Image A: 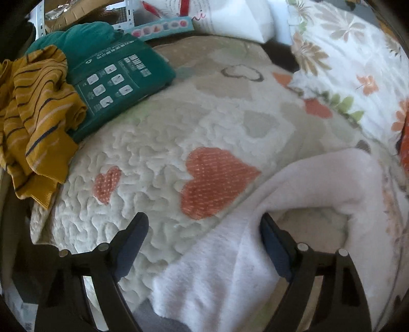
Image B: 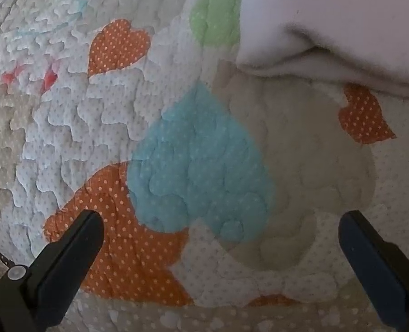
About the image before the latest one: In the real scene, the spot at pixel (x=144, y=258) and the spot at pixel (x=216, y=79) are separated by 34.1 cm, point to point.
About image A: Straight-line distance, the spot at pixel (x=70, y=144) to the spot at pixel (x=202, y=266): 23.6 cm.
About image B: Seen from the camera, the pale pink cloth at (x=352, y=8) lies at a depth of 14.3 cm.
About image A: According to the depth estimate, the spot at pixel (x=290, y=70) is 38.1 cm from the camera.
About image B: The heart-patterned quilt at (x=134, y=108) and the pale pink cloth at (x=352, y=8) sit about 16.3 cm from each other.
